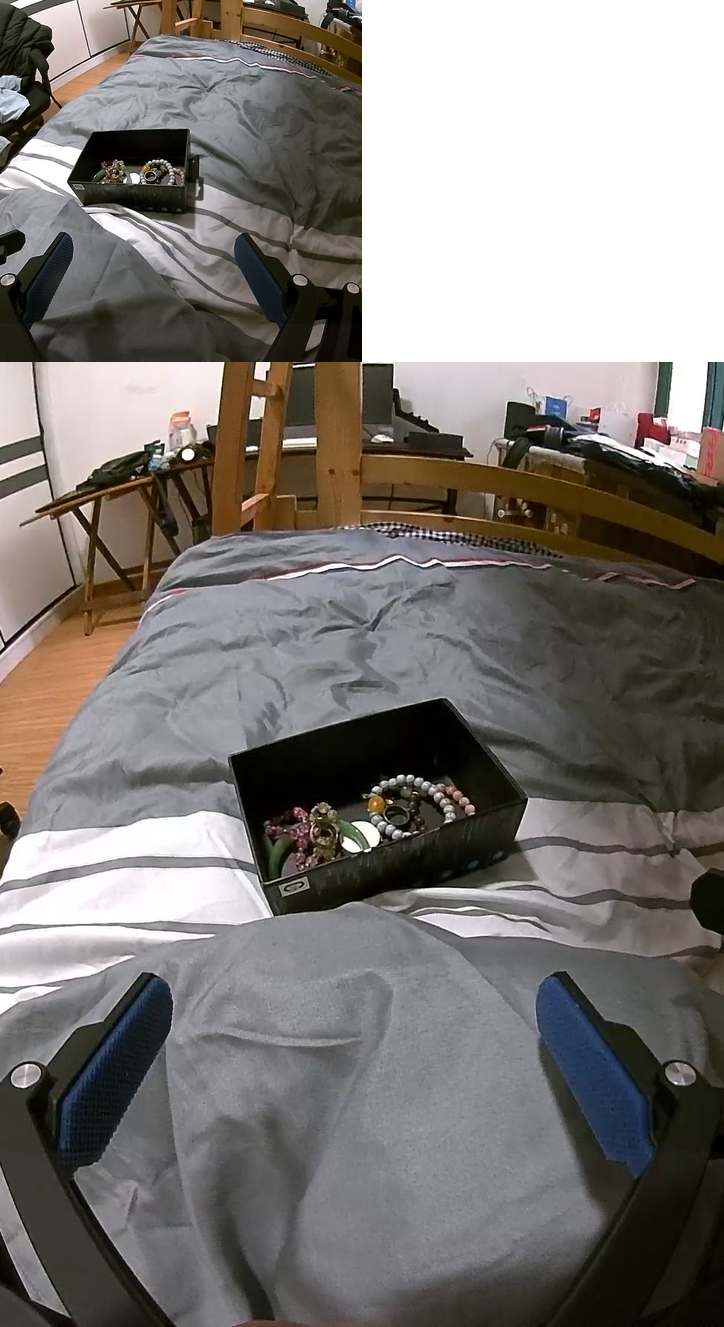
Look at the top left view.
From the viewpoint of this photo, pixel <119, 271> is 16.3 centimeters away.
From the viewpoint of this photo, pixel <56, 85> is 176.9 centimeters away.
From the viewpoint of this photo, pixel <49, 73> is 164.0 centimeters away.
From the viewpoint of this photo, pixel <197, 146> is 39.3 centimeters away.
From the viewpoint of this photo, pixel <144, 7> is 186.9 centimeters away.
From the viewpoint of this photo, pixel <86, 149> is 33.6 centimeters away.
